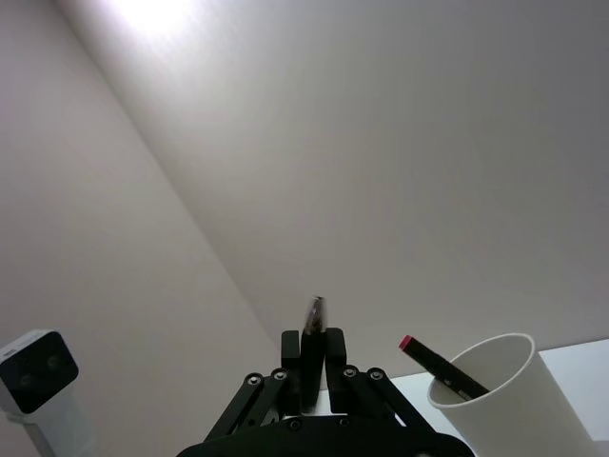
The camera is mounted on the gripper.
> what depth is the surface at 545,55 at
34.5 centimetres.
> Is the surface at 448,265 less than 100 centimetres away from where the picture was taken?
Yep
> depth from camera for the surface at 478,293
The surface at 478,293 sits about 50.1 centimetres away.
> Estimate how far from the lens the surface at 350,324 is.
About 72.1 centimetres from the camera.
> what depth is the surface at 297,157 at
About 63.7 centimetres from the camera.
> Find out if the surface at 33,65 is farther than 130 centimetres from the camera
Nope
